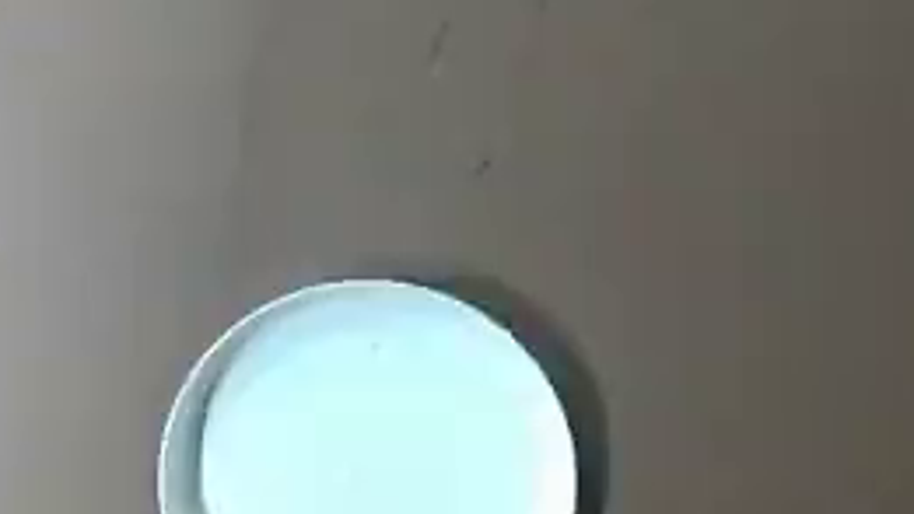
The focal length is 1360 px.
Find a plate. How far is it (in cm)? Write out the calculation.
Pixel: (362, 438)
Edge pixels: (159, 513), (575, 452)
Apparent size = √((575 − 159)² + (513 − 452)²) = 420 px
Actual size ≈ 18.7 cm
Depth = focal length × actual size / apparent size = 1360 × 18.7 / 420 = 60.6 cm
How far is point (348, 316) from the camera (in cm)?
60.2
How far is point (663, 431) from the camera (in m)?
0.614
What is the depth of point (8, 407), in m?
0.612
